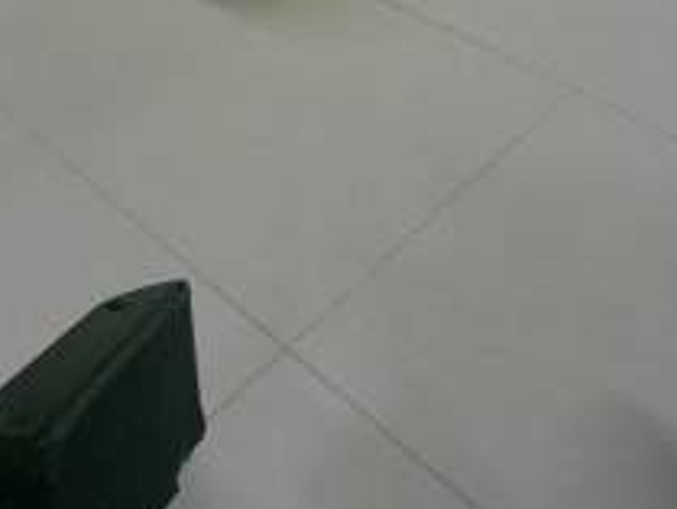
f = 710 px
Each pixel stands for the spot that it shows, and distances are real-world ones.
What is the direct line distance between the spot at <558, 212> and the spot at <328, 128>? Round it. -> About 6 cm
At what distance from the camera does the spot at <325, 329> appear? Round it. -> About 14 cm
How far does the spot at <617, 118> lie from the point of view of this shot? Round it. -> About 16 cm
